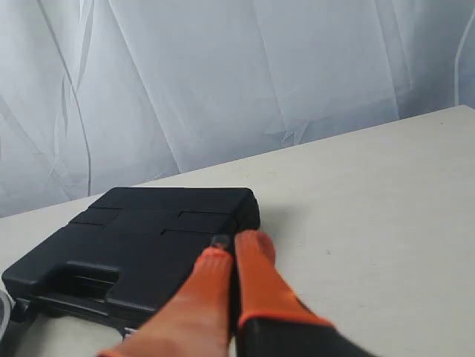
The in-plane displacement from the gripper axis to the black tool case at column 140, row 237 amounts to 10 cm left and 15 cm down.
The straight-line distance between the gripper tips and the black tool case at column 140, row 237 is 32 cm.
